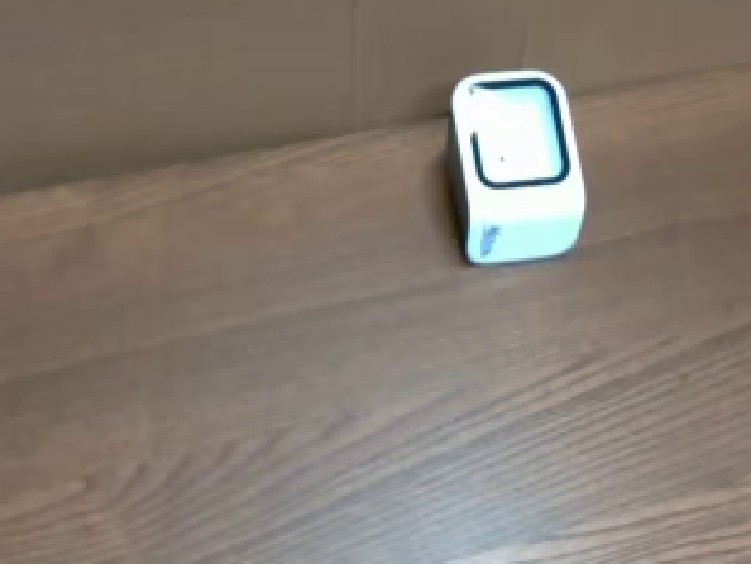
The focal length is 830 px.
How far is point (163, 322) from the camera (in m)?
0.601
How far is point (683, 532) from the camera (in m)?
0.556
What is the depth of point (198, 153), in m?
0.679
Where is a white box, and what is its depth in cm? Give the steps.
Location: (514, 145)
Edges: (498, 70), (530, 260)
Apparent size = √((530 - 498)² + (260 - 70)²) = 193 px
Physical size ≈ 14.3 cm
Depth = focal length × physical size / apparent size = 830 × 14.3 / 193 = 61.5 cm
